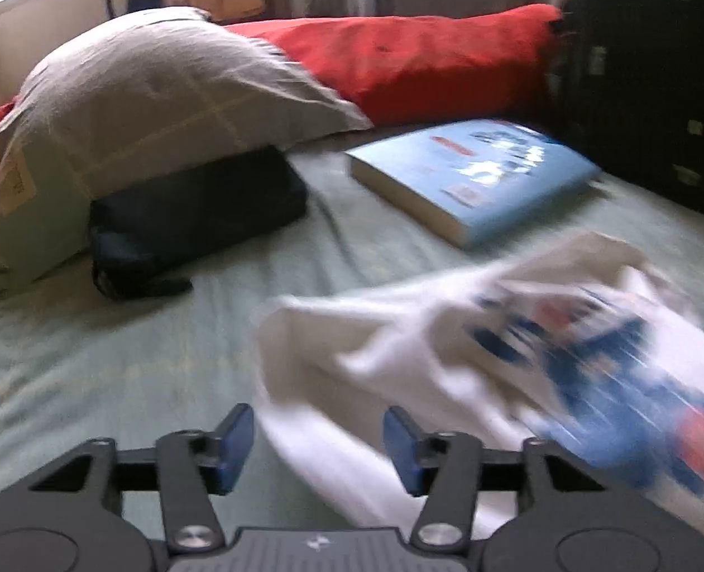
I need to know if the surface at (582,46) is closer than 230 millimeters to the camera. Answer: nope
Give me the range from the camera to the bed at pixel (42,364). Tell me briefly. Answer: It's 251 millimeters away.
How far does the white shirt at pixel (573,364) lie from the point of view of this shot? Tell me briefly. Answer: The camera is 187 millimeters from the white shirt at pixel (573,364).
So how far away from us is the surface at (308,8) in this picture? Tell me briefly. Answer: Somewhere near 1507 millimeters.
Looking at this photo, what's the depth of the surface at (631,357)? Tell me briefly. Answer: I'd say 171 millimeters.
